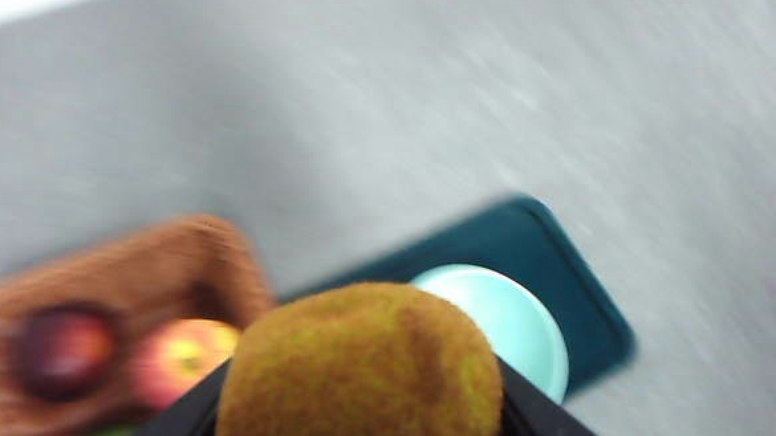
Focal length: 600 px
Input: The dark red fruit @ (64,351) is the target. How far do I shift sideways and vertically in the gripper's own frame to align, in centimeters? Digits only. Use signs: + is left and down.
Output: (19, 14)
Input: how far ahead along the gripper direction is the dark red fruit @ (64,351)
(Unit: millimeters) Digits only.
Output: 225
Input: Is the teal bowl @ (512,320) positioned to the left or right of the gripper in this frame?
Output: right
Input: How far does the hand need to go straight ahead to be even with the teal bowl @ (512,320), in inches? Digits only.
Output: 12
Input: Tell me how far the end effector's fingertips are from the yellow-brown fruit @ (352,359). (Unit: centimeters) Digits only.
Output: 3
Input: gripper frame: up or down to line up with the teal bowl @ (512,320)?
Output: down
